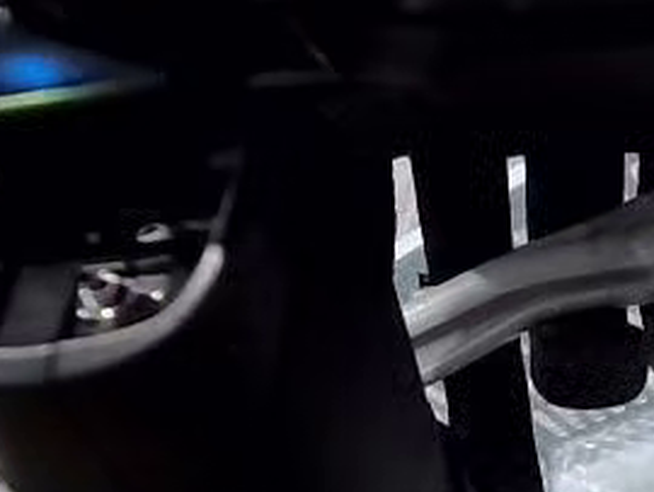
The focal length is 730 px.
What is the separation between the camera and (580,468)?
379mm

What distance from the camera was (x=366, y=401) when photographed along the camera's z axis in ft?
0.225

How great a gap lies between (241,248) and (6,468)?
0.088 feet

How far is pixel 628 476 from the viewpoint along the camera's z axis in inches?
14.31

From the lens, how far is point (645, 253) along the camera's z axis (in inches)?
3.15

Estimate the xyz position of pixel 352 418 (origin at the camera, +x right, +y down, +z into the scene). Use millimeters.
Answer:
(2, 16, 67)

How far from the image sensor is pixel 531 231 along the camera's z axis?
0.100 metres

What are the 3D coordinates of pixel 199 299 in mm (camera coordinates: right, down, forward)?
(-9, 4, 56)

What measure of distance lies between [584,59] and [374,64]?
1.5 cm

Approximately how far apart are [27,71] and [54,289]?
0.016m

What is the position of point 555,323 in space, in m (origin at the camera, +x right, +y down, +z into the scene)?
(0.032, 0.011, 0.099)

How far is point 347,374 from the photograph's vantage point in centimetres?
6.6

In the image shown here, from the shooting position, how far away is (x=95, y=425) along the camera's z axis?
0.189ft

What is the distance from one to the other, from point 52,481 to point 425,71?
0.043 m

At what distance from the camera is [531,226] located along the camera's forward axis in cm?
10.0

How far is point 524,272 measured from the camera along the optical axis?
0.087m
